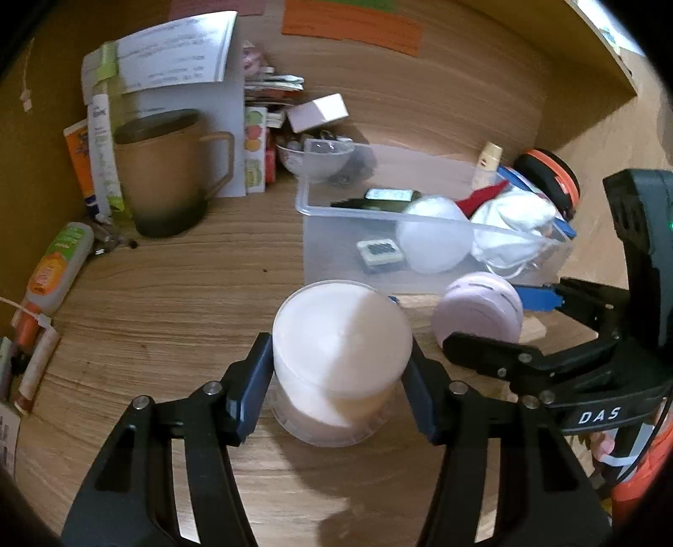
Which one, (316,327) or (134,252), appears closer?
(316,327)

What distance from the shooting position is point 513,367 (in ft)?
0.30

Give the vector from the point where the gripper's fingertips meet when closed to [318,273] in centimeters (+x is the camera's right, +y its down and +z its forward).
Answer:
(-1.2, -3.4, 5.3)

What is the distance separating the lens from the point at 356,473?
0.10m

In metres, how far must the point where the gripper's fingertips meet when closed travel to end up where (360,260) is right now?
0.07

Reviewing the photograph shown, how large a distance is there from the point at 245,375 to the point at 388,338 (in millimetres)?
54

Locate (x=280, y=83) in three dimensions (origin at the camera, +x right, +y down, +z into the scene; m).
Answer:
(-0.062, -0.211, 0.228)

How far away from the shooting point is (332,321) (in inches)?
3.85

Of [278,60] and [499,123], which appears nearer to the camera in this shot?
[278,60]

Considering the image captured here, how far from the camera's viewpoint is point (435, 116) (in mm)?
358

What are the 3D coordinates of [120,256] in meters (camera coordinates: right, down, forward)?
(-0.214, -0.015, 0.191)

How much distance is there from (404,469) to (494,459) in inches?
2.50

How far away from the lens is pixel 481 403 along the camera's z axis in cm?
6.4

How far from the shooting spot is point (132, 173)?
16.2cm

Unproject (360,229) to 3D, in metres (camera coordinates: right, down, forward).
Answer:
(0.015, -0.026, 0.155)

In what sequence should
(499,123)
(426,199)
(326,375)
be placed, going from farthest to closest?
(499,123), (426,199), (326,375)

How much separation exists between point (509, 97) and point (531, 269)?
37.9 cm

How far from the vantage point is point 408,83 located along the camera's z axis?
316mm

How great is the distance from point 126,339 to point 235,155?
0.718ft

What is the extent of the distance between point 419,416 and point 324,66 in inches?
16.13

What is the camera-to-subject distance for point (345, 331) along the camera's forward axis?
9.5 cm

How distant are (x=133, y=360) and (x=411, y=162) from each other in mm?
331

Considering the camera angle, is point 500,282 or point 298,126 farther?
point 298,126

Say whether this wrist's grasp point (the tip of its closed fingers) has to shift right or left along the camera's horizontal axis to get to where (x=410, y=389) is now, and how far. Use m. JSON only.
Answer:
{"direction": "right", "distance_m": 0.029}

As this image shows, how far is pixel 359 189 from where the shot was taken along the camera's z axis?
0.31 meters

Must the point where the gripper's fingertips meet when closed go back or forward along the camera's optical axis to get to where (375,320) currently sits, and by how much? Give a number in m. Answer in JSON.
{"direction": "back", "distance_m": 0.030}

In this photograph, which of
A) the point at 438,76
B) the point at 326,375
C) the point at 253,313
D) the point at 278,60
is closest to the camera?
the point at 326,375
